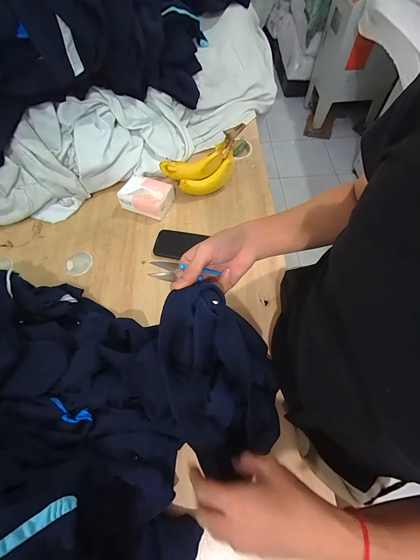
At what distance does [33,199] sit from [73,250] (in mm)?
185

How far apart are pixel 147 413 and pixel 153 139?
691mm

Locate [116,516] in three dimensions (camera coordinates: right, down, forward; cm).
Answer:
(-13.1, 33.1, 36.3)

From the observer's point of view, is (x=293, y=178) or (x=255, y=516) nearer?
(x=255, y=516)

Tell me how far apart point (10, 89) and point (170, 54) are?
434 millimetres

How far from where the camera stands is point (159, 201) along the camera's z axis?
66.2cm

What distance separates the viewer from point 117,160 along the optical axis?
0.707 metres

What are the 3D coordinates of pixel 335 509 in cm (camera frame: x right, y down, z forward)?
(12.6, 23.1, 26.2)

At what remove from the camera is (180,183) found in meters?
0.686

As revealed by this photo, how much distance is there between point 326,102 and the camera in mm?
1888

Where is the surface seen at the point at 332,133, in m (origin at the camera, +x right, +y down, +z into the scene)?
(0.962, -1.148, 2.033)

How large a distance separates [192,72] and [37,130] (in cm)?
50.0

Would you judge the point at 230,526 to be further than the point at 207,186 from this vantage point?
No

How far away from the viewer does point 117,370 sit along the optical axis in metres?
0.477

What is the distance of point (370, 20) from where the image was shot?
130.4 centimetres

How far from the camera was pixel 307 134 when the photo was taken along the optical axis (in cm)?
213.1

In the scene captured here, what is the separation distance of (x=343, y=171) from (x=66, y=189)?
6.353 feet

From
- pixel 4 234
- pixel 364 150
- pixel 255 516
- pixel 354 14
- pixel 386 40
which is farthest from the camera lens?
pixel 354 14

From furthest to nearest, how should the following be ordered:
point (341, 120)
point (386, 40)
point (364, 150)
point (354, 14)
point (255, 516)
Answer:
point (341, 120) → point (354, 14) → point (386, 40) → point (364, 150) → point (255, 516)

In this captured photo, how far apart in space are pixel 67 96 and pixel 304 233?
2.170 ft

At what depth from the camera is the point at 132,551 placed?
34.8 cm

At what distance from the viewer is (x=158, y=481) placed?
405 mm

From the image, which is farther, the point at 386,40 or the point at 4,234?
the point at 386,40
